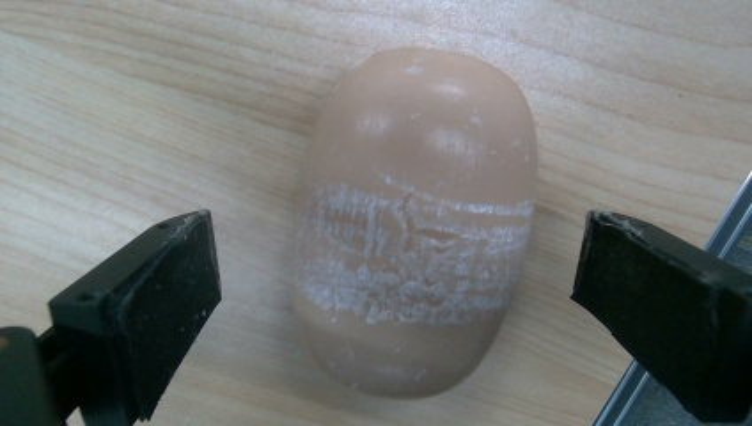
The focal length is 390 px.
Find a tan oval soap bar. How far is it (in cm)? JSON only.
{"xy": [415, 215], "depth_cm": 8.4}
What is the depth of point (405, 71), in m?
0.072
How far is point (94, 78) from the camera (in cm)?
10.3
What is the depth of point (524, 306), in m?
0.121
